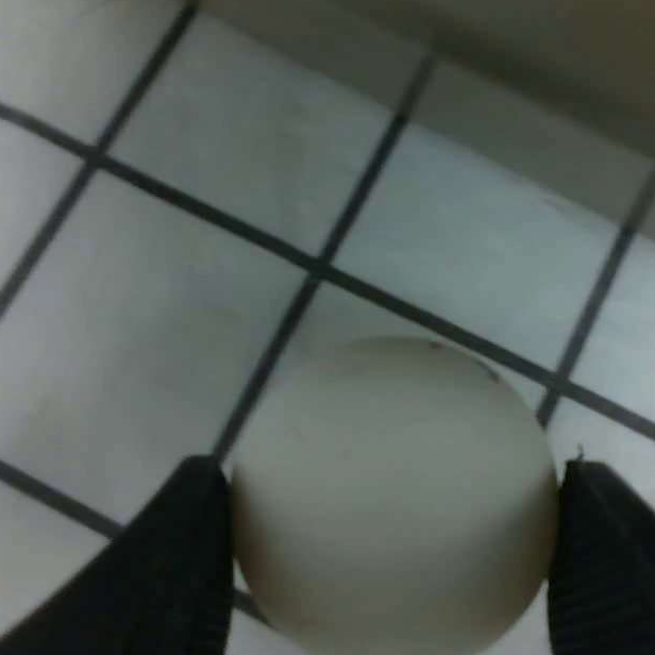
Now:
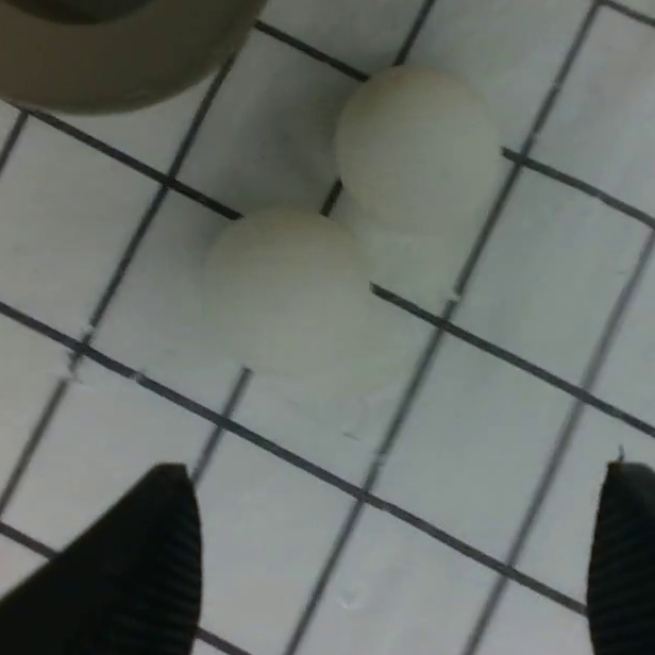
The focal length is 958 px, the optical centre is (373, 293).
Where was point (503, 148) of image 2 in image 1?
out of view
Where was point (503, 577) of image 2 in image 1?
out of view
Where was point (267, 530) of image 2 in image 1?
out of view
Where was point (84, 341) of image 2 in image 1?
out of view
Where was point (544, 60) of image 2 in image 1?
out of view
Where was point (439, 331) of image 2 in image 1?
out of view
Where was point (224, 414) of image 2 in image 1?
out of view
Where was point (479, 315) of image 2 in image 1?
out of view
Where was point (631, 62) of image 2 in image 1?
out of view
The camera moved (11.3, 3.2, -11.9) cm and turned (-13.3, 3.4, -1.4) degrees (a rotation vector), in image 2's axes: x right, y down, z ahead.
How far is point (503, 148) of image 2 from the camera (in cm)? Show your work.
Match in image 1: out of view, so can't triangulate
Depth by eye ≈ 26.8 cm
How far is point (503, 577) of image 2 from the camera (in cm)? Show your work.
Match in image 1: out of view, so can't triangulate
Depth by eye ≈ 25.6 cm
